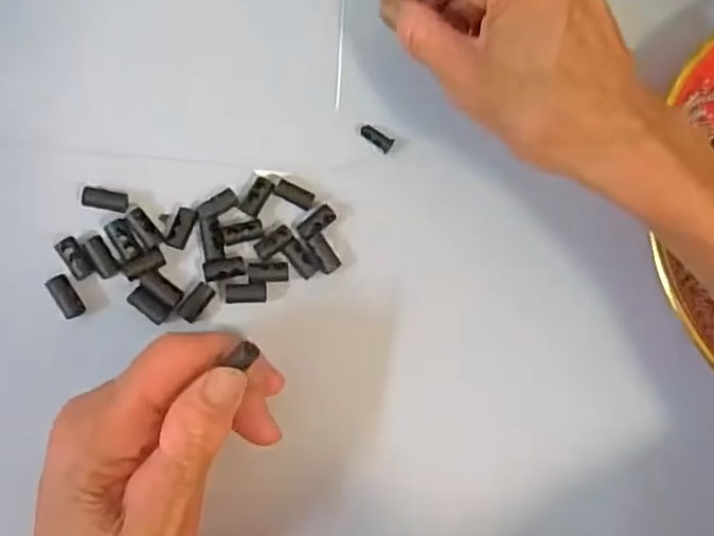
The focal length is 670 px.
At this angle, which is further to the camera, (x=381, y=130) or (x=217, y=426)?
(x=381, y=130)

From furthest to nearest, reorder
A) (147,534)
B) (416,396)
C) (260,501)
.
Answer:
(416,396), (260,501), (147,534)

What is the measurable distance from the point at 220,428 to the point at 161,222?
4.09 inches

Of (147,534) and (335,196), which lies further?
(335,196)

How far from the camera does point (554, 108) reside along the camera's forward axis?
24.2 centimetres

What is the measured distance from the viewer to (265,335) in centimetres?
29.8

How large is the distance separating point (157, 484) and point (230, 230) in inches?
4.59

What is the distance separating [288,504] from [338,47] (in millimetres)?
214

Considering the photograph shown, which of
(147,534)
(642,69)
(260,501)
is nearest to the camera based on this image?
(147,534)

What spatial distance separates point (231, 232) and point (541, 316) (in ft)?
0.522

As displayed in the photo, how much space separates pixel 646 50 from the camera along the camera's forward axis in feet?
1.213

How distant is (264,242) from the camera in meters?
0.298

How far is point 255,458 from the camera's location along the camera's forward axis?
0.959 ft

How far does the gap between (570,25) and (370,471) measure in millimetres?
209

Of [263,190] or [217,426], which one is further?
[263,190]

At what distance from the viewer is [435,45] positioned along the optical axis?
0.272 meters

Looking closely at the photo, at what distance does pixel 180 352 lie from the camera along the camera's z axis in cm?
23.7

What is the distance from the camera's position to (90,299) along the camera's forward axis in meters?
0.283

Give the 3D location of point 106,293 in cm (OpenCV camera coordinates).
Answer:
(-10.6, 1.1, 28.4)

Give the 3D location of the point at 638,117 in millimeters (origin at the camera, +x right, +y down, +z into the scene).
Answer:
(101, -54, 241)

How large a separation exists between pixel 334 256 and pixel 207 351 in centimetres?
8.3

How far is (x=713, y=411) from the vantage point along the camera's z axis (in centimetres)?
33.0

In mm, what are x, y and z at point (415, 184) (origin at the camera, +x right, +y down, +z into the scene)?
(28, -40, 319)
